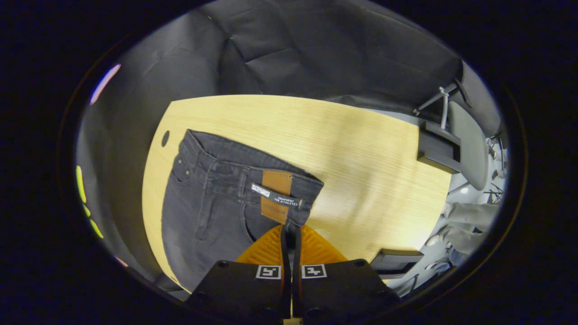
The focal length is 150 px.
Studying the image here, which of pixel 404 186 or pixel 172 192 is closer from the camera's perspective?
pixel 404 186

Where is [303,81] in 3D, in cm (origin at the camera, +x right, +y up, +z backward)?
(7.8, 56.0, -71.6)

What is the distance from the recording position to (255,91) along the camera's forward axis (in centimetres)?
73.6

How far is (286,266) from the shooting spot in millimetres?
74

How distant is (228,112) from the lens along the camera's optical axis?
228 millimetres

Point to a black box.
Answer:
(435, 146)

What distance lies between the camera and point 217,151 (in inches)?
8.05

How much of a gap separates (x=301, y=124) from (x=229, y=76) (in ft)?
1.967

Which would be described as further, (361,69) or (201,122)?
(361,69)

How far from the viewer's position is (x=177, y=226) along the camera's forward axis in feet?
0.700

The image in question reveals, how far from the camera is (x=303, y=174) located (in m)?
0.163

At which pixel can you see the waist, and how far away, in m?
(235, 180), 0.180 m

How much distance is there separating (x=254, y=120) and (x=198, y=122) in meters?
0.152

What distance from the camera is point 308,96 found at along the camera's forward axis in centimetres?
85.2

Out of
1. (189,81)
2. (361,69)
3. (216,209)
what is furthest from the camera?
(361,69)

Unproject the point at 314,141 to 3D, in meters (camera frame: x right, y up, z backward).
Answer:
(0.030, 0.034, -0.175)

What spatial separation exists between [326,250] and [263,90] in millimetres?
924

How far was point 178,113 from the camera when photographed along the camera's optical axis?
0.991 ft

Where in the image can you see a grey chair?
(469, 144)

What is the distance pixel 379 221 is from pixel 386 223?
11 millimetres
